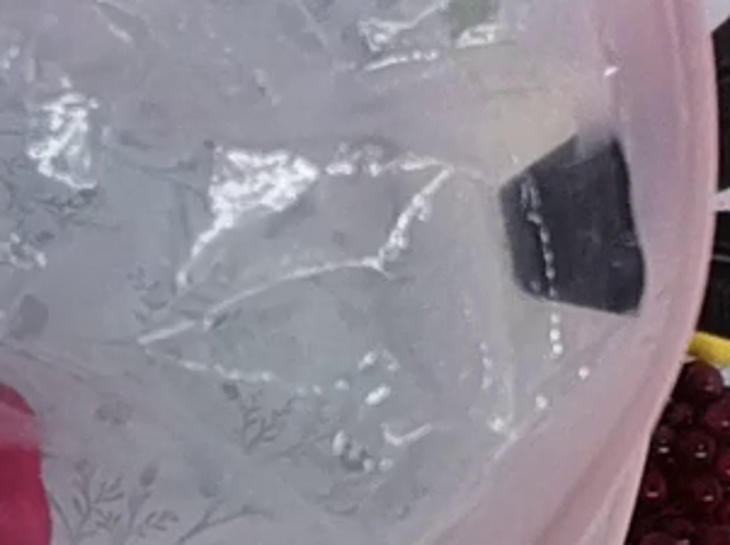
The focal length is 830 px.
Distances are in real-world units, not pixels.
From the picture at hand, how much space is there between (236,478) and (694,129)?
0.857ft

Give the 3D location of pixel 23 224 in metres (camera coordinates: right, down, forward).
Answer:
(-0.138, -0.021, 0.317)

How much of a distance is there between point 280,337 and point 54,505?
11.9 cm

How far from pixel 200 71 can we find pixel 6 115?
9.6 centimetres

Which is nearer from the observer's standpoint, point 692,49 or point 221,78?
point 692,49

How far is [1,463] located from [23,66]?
17.8 cm

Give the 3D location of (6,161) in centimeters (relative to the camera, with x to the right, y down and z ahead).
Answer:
(-14.9, -4.9, 32.2)

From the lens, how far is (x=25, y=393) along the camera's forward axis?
0.294 metres

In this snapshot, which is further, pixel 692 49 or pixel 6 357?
pixel 6 357

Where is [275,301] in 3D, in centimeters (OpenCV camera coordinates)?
(-3.9, 1.3, 35.6)

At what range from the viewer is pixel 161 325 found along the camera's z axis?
329 millimetres

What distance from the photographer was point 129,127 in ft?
1.162

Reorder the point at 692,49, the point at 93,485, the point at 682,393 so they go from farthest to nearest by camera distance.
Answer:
the point at 682,393 > the point at 93,485 > the point at 692,49

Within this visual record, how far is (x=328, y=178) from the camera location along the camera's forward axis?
1.272 ft

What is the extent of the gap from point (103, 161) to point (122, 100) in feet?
0.109

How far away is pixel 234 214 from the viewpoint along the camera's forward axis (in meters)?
0.361

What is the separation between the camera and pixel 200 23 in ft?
1.286

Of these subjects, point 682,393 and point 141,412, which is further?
point 682,393

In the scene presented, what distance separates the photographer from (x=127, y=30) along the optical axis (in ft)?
1.221

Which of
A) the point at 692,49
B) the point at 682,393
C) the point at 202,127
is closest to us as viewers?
the point at 692,49

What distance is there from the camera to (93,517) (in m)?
0.290

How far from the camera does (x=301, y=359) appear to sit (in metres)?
0.353

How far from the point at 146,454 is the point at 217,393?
0.128 feet
